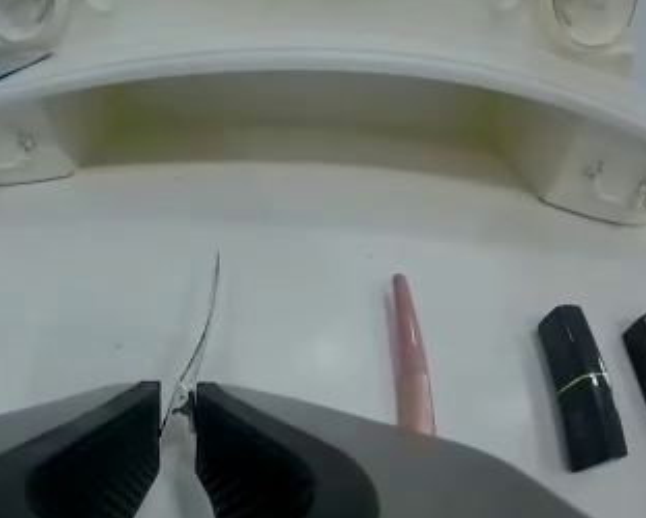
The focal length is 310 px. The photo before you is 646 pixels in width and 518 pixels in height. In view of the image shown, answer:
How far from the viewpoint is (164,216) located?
179 mm

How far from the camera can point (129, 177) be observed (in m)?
0.200

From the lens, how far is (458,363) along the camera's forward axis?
0.492 ft

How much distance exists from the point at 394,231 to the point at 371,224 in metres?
0.014

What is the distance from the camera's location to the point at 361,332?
0.152m

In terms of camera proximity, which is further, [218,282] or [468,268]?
[468,268]

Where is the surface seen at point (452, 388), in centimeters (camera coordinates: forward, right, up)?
(14.1, 5.8, -5.5)

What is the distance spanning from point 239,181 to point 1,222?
0.614ft

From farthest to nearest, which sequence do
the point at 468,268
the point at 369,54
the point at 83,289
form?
the point at 468,268, the point at 369,54, the point at 83,289

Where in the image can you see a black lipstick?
(580,392)

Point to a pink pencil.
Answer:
(408, 355)

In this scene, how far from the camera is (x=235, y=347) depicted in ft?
0.438

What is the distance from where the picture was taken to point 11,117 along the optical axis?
0.441ft

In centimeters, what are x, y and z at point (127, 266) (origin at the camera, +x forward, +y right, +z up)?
(14.8, -10.4, -0.6)

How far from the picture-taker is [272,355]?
0.135 metres

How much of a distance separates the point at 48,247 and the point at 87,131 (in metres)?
0.123

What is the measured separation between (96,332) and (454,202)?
240mm

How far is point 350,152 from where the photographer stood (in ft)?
0.849

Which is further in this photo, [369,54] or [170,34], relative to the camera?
[170,34]
